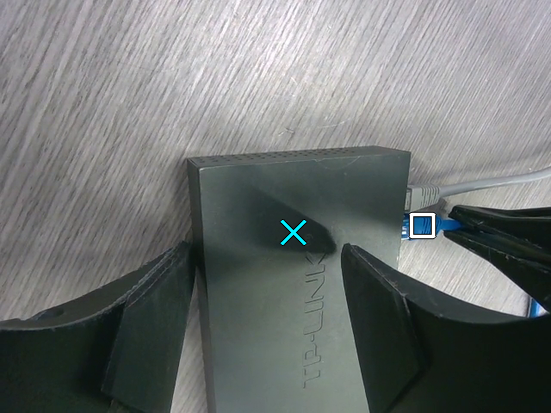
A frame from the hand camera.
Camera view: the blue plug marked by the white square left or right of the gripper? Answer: right
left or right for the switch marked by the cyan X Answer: right
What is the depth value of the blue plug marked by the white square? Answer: roughly 18.3cm
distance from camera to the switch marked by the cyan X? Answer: roughly 14.1cm
